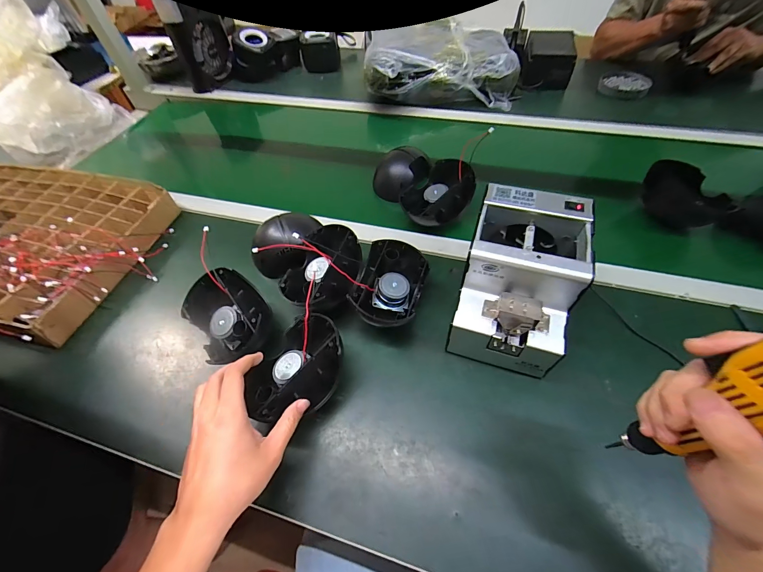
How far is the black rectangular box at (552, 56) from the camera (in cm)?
87.7
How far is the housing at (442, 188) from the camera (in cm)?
55.4
